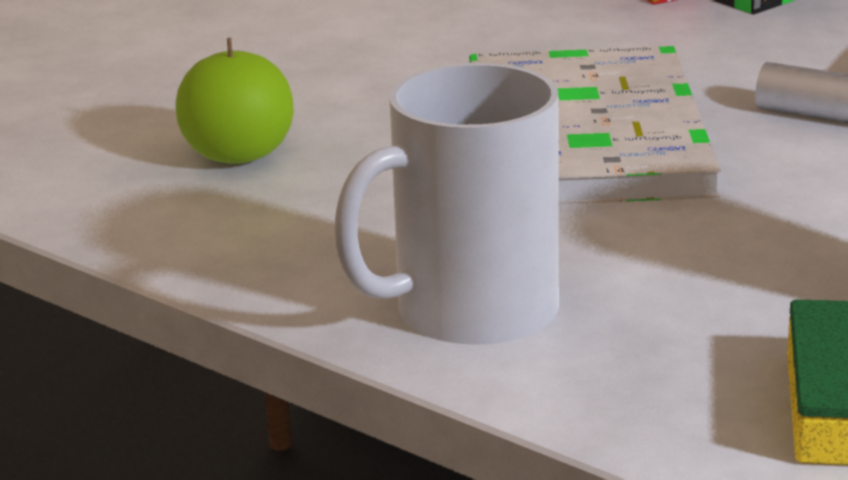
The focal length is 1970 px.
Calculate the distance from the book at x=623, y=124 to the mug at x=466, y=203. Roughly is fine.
23 centimetres.
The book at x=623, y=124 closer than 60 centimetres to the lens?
No.
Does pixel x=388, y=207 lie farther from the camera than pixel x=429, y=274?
Yes.
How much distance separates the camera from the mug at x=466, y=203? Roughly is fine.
85 centimetres.
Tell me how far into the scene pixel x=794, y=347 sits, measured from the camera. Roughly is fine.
82 centimetres.
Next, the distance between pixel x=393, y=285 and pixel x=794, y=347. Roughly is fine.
18 centimetres.
